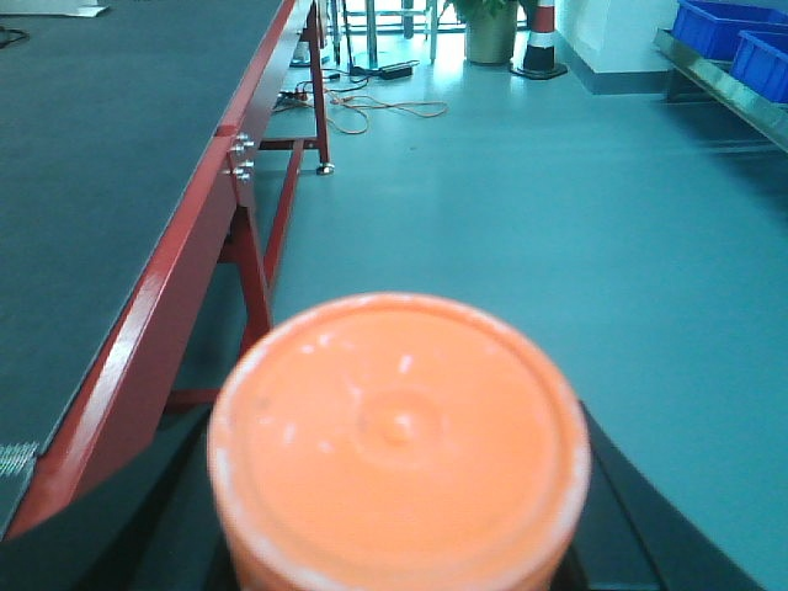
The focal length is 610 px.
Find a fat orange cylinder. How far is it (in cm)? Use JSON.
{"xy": [399, 432], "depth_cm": 8.6}
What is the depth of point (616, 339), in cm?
172.8
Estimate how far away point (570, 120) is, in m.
2.858
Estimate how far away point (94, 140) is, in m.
0.894
